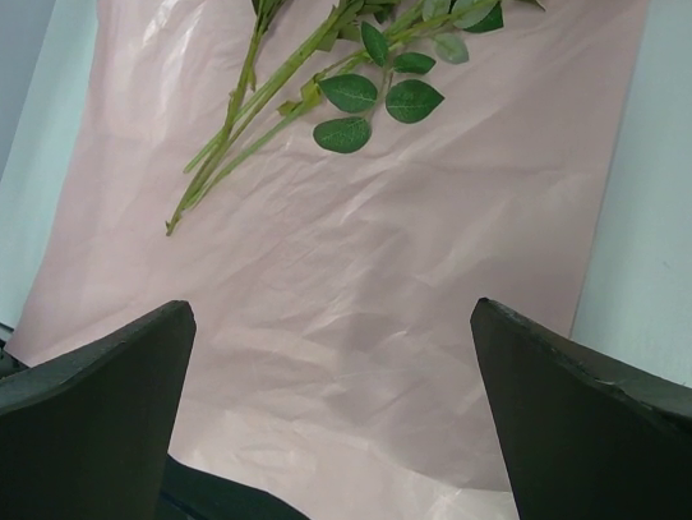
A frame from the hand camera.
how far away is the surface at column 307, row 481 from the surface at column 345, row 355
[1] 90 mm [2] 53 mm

[1]

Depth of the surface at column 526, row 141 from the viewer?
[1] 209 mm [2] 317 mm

[2]

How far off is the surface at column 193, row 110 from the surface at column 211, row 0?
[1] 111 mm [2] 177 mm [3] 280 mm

[1]

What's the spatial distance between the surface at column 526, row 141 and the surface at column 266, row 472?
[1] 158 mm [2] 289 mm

[2]

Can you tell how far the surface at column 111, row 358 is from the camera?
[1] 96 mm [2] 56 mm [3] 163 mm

[1]

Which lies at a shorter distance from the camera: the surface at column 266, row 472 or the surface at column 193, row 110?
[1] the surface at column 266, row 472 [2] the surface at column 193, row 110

[1]

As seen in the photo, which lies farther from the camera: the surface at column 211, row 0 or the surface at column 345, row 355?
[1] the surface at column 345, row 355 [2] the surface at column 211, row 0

[2]

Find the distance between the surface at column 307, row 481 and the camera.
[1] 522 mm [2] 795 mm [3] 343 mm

[3]

